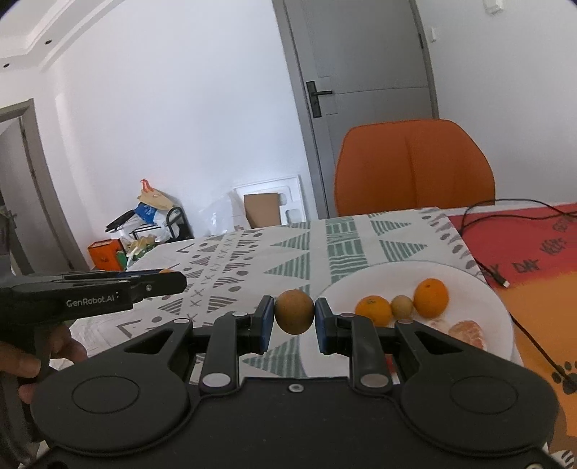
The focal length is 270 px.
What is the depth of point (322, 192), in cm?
175.3
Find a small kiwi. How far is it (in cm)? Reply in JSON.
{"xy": [402, 306], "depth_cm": 25.9}
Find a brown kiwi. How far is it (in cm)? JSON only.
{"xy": [294, 311], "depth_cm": 12.3}
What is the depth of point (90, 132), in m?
1.721
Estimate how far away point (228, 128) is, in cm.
163.9
